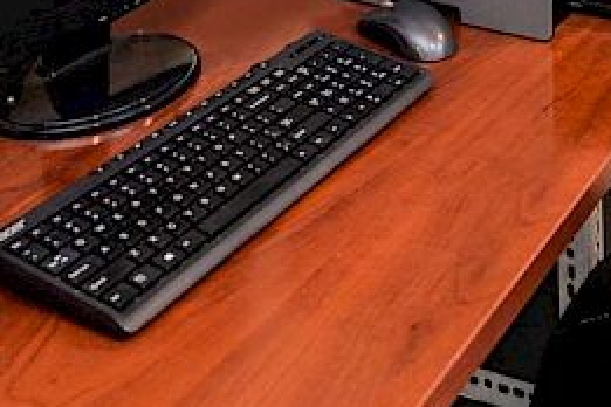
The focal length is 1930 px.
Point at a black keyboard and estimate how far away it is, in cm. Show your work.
Position in the image: (200, 183)
Opposite edges: (26, 291), (396, 61)
Span in the image = √((396 − 26)² + (291 − 61)²) = 436 px
Physical span ≈ 36.6 cm
Depth = focal length × physical span ÷ span in the image = 1930 × 36.6 ÷ 436 = 162.0 cm
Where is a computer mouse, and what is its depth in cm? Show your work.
Position in the image: (410, 31)
Opposite edges: (364, 17), (457, 45)
Span in the image = √((457 − 364)² + (45 − 17)²) = 97 px
Physical span ≈ 9.7 cm
Depth = focal length × physical span ÷ span in the image = 1930 × 9.7 ÷ 97 = 193.0 cm
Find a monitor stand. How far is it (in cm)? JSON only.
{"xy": [90, 85], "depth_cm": 182.2}
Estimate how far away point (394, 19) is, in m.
1.924
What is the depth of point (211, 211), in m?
1.603
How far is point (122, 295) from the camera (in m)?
1.511
